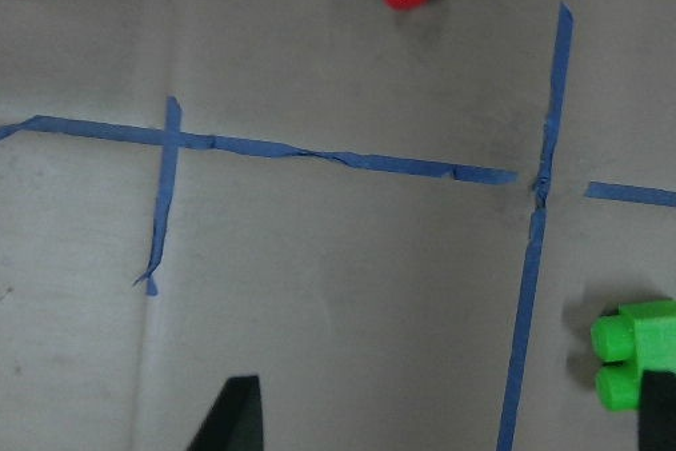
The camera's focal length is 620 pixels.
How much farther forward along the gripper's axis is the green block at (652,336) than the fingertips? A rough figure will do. approx. 0.20 metres
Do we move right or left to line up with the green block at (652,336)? right
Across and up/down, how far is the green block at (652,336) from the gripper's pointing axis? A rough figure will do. right by 0.14 metres, down by 0.07 metres
